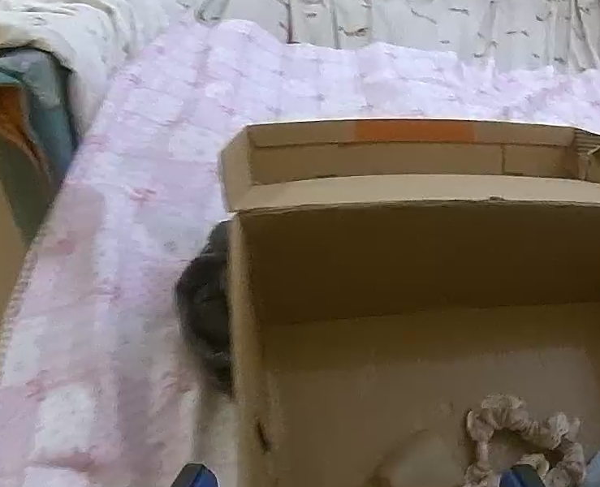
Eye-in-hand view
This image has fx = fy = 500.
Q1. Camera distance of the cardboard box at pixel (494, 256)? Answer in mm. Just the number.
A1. 266

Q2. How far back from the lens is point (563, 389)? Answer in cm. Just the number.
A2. 27.3

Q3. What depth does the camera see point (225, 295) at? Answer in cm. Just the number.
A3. 32.7

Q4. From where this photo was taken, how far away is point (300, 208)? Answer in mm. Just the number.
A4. 227

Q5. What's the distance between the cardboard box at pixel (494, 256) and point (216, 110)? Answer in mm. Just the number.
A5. 423

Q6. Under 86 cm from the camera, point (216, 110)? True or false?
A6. True

